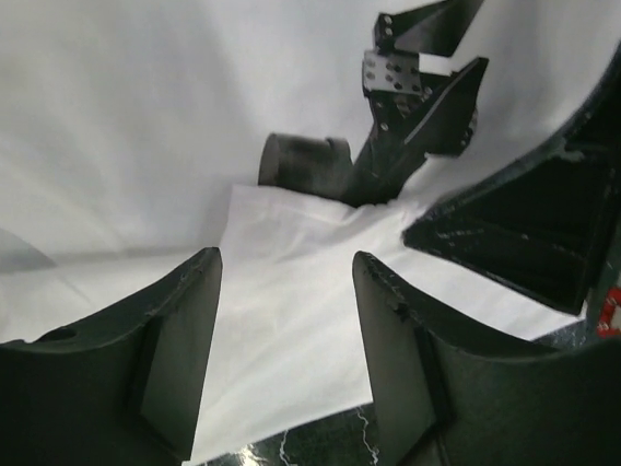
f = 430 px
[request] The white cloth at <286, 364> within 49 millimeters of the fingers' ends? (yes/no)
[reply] No
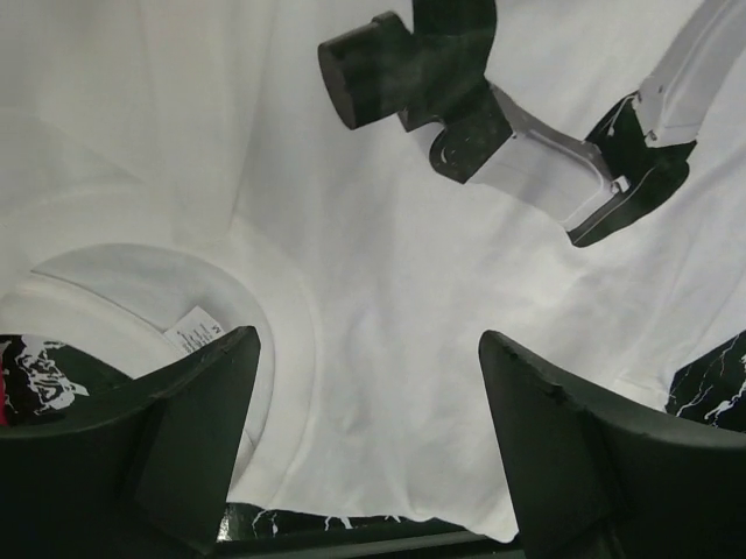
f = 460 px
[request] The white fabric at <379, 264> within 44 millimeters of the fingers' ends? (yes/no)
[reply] No
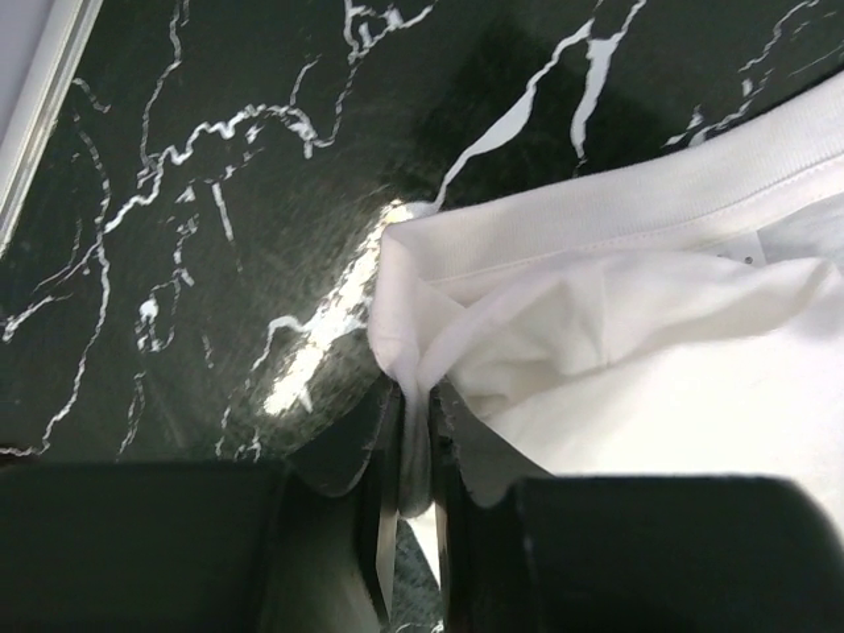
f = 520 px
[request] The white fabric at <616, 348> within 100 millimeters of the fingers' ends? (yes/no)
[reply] Yes
